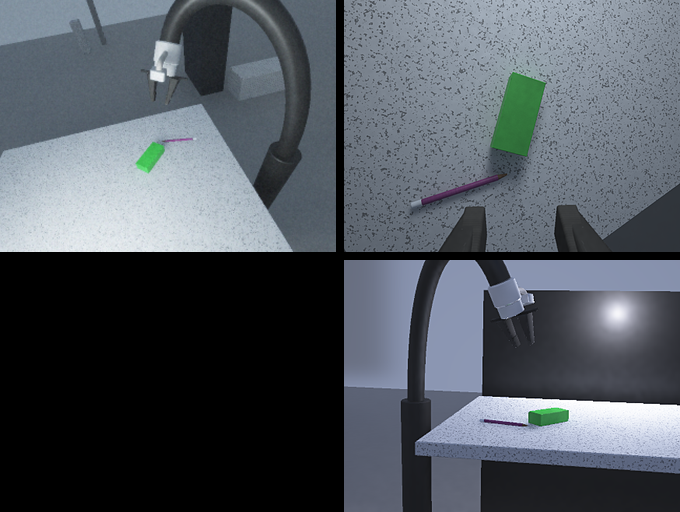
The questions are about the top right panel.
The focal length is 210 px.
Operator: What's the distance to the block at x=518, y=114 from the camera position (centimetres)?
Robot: 27 centimetres
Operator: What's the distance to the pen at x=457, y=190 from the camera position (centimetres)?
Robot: 28 centimetres
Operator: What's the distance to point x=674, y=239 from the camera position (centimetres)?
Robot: 110 centimetres
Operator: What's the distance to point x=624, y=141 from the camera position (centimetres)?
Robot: 34 centimetres
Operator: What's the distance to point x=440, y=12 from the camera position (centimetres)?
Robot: 29 centimetres
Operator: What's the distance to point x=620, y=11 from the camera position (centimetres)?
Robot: 34 centimetres
